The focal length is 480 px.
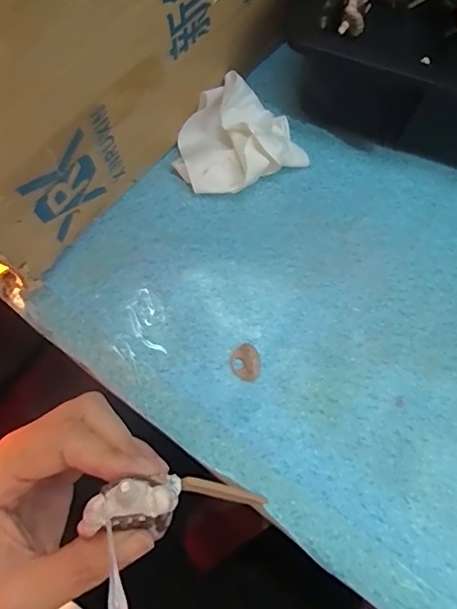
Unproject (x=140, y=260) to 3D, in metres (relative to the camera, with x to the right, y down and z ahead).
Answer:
(-0.067, -0.035, 0.365)

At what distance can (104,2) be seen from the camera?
0.21 meters

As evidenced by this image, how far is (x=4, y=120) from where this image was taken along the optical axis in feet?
0.72

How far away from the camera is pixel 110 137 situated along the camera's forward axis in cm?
30.6

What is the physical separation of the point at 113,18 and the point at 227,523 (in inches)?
27.31

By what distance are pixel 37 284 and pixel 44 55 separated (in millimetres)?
170

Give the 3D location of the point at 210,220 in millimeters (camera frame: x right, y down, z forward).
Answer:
(-14, -68, 376)

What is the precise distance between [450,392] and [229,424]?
0.15m

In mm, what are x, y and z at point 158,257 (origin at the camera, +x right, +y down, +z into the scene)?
(-52, -38, 364)

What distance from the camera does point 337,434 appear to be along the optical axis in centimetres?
33.7

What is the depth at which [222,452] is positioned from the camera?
33.5 centimetres

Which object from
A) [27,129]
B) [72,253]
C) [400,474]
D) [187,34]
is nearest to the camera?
[27,129]

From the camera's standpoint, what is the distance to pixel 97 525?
0.646ft

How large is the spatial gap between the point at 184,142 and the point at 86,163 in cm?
11.1

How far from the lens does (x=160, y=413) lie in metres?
0.34

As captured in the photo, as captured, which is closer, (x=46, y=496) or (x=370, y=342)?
(x=46, y=496)

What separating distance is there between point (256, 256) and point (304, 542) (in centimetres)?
18.9

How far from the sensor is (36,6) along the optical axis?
18.8 centimetres

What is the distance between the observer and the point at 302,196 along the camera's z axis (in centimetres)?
38.2

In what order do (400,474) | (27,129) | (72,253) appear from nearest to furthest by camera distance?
(27,129), (400,474), (72,253)

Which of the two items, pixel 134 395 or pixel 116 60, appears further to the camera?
pixel 134 395
